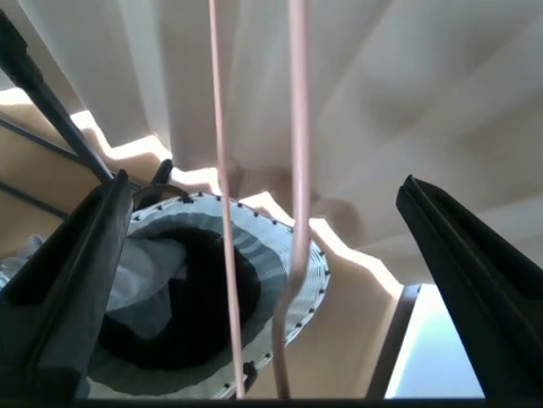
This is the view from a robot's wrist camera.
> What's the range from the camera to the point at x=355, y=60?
397 mm
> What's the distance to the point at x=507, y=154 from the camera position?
450 mm
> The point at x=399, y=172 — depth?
591 mm
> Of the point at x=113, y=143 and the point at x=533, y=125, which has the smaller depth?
The point at x=533, y=125
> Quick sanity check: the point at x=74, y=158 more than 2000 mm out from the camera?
No
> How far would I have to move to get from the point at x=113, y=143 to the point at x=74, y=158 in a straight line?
124 mm
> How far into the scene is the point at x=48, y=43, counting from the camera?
581 mm
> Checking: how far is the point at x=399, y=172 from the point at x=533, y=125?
212 mm
